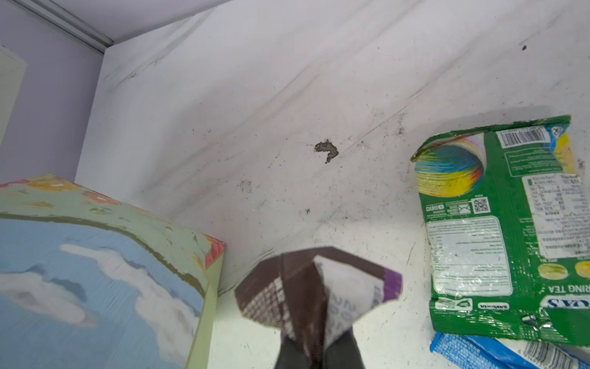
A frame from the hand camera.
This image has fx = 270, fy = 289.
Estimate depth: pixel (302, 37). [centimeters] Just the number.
36.8

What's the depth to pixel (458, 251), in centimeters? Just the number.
21.8

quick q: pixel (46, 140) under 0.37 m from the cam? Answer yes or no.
no

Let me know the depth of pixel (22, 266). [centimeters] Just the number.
15.0

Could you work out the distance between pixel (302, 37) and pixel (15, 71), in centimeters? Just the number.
41.9

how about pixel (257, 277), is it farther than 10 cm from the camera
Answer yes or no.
no

